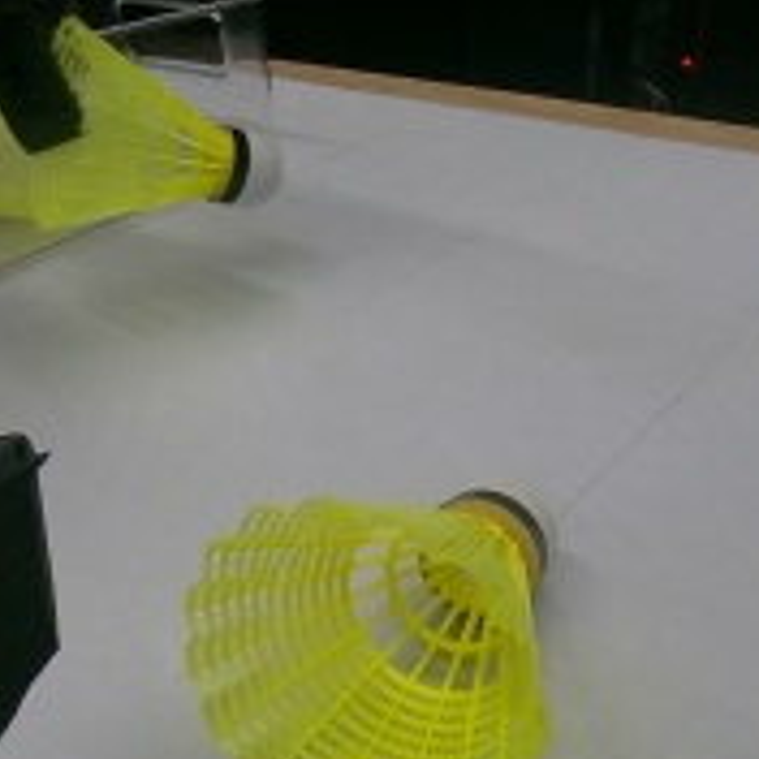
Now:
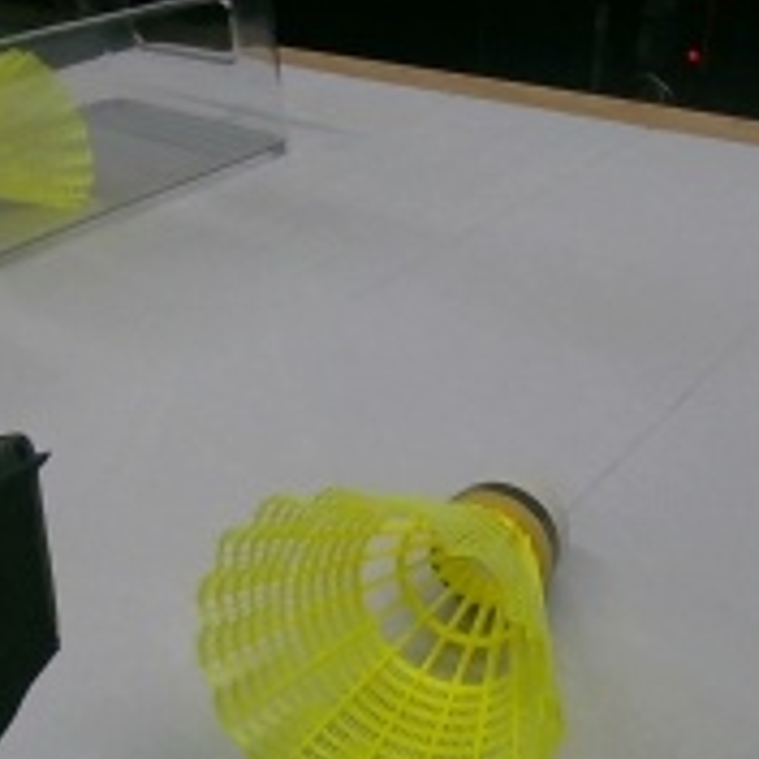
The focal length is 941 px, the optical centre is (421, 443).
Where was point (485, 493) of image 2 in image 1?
[473, 502]
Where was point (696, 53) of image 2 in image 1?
[690, 61]
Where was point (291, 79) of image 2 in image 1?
[282, 92]
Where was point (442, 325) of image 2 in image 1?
[433, 334]
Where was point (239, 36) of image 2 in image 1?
[230, 50]
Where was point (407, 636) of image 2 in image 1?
[397, 643]
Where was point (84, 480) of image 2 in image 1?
[77, 492]
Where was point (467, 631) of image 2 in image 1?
[457, 638]
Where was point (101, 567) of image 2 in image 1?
[94, 579]
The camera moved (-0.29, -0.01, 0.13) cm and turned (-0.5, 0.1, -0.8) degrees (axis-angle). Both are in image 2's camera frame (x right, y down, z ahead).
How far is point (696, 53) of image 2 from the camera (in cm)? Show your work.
Same point in image 1: (690, 61)
Lens distortion: small
Corrected for the turn = (690, 61) rotated by (0.5, -0.1, 0.8) degrees = (695, 55)
Parallax in y = 55 - 53 = 2 px, too small to triangulate
Estimated depth: about 157.7 cm
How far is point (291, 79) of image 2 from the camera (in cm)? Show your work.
Same point in image 1: (282, 92)
Lens distortion: small
Corrected for the turn = (282, 92) rotated by (0.5, -0.1, 0.8) degrees = (285, 81)
Parallax in x = 285 - 291 = -6 px, too small to triangulate
Estimated depth: about 56.1 cm
